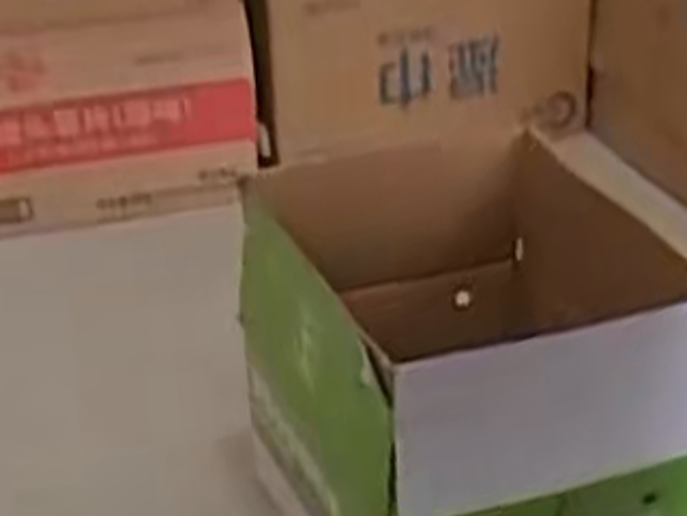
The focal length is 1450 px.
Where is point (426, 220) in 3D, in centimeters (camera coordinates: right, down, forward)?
(7.4, -3.3, 129.8)

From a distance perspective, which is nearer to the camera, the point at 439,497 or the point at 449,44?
the point at 439,497

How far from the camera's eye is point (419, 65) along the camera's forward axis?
72.39 inches

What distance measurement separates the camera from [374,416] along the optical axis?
1.044 meters

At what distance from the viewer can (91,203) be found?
6.152ft

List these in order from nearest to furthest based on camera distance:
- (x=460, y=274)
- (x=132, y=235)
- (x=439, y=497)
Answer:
(x=439, y=497) → (x=460, y=274) → (x=132, y=235)

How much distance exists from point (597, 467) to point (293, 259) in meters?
0.316

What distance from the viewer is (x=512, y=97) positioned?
6.580ft

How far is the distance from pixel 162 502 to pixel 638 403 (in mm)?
429

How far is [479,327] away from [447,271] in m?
0.072

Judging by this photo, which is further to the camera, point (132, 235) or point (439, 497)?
point (132, 235)

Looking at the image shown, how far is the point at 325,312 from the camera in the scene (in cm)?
110.4

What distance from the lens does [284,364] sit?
121.2 centimetres

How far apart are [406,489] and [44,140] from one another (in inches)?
38.74

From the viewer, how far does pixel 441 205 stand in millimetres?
1301

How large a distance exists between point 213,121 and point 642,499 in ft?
2.929

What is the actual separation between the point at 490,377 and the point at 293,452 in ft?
0.942

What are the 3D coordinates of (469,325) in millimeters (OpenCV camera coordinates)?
(120, 64, 1385)

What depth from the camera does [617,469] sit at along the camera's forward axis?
1.088 m

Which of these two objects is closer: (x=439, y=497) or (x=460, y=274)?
(x=439, y=497)

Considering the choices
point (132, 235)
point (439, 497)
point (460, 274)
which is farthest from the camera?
point (132, 235)

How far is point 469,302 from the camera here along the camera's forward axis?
137.1 cm

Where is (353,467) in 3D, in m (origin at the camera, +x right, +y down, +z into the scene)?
(0.007, 0.157, 1.082)
